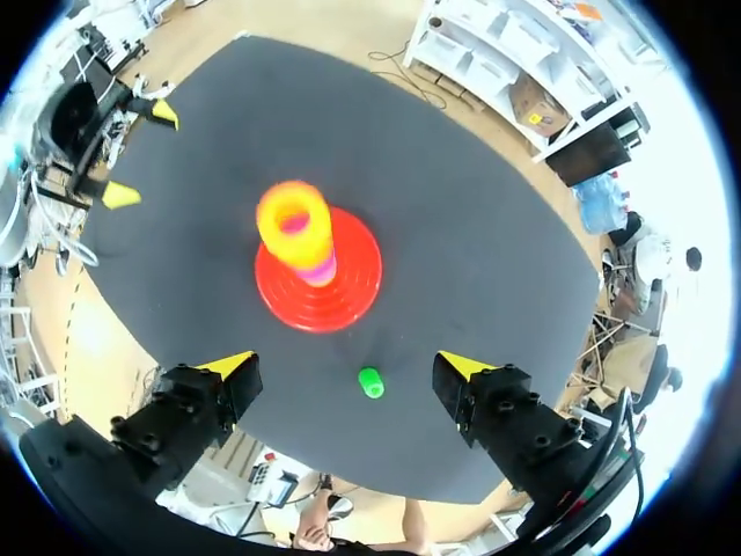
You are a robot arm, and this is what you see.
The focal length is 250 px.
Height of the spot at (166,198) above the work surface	0.0cm
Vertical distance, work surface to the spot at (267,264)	2.2cm
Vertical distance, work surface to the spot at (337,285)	2.4cm
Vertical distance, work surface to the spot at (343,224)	2.2cm
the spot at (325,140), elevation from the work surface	0.0cm
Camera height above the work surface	33.7cm
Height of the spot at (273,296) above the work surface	2.4cm
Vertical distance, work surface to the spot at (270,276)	2.3cm
